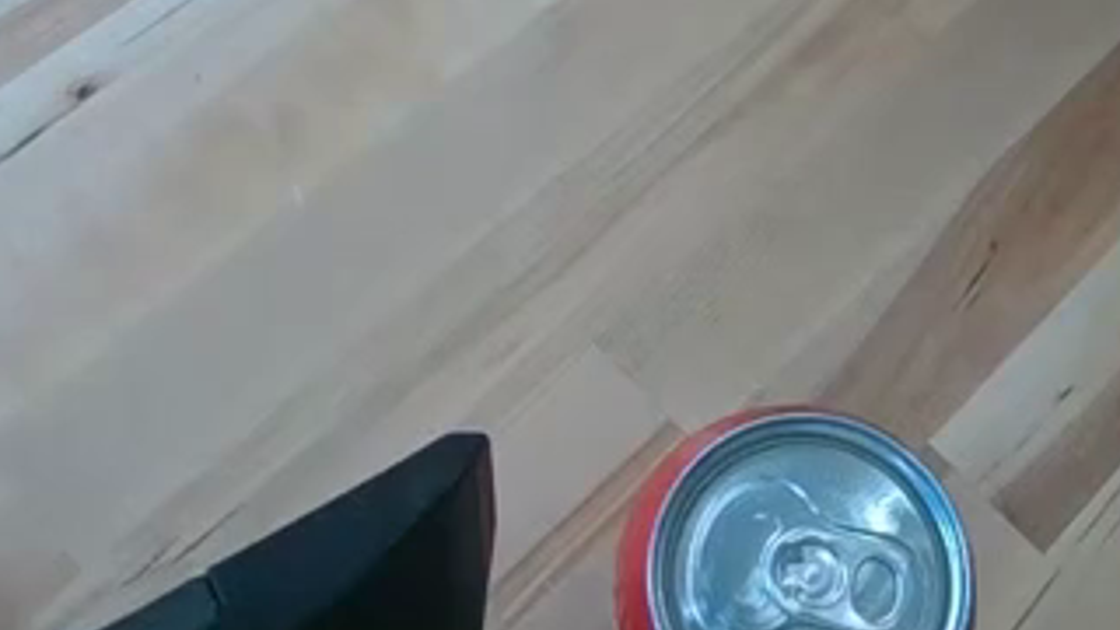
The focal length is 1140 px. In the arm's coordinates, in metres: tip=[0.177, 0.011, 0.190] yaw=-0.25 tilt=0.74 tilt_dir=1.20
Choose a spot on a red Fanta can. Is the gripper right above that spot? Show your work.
Red Fanta can: at (796, 582)
Spot straight below the gripper: (742, 596)
Error right in the picture: about 0.009 m
Error up in the picture: about 0.002 m
Picture right, in the arm's axes = (cos(yaw), sin(yaw)) = (cos(-0.25), sin(-0.25)) = (0.969, -0.247)
Picture up, in the arm's axes = (-sin(yaw), cos(yaw)) = (0.247, 0.969)
Move = error right * picture right + error up * picture up = 0.009 * (0.969, -0.247) + 0.002 * (0.247, 0.969) = (0.009, 0.000) m
Target = tip + move = (0.177, 0.011) + (0.009, 0.000) = (0.186, 0.011) m
Distance to move = sqrt(0.009^2 + 0.000^2) = 0.009 m
Lined up (within 0.02 m)? 0.009 < 0.02, so yes
